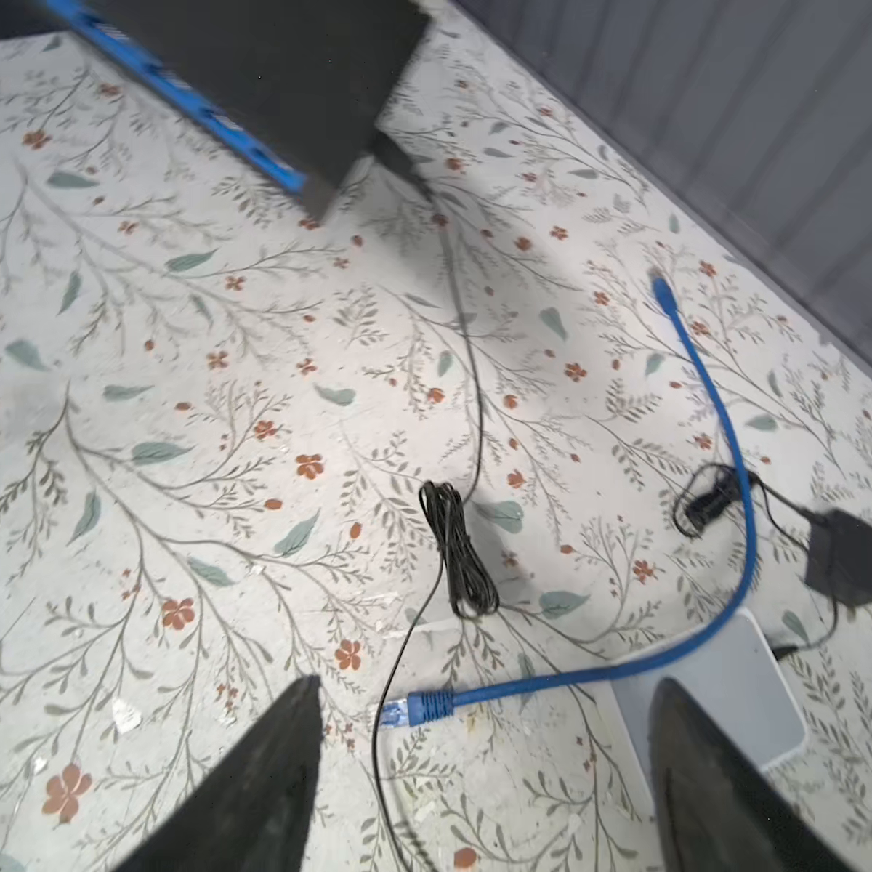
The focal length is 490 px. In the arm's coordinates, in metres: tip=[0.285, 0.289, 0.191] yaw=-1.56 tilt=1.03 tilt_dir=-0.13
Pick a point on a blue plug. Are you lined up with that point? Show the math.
Blue plug: pixel (414, 708)
Going straight down, the gripper lands at: (403, 729)
Error right in the picture: about 0.004 m
Error up in the picture: about 0.009 m
Picture right, in the arm's axes = (cos(yaw), sin(yaw)) = (cos(-1.56), sin(-1.56)) = (0.011, -1.000)
Picture up, in the arm's axes = (-sin(yaw), cos(yaw)) = (1.000, 0.011)
Move = error right * picture right + error up * picture up = 0.004 * (0.011, -1.000) + 0.009 * (1.000, 0.011) = (0.009, -0.004) m
New position = tip + move = (0.285, 0.289) + (0.009, -0.004) = (0.294, 0.285) m
Distance to move = sqrt(0.009^2 + (-0.004)^2) = 0.010 m
Lined up (within 0.02 m)? 0.010 < 0.02, so yes
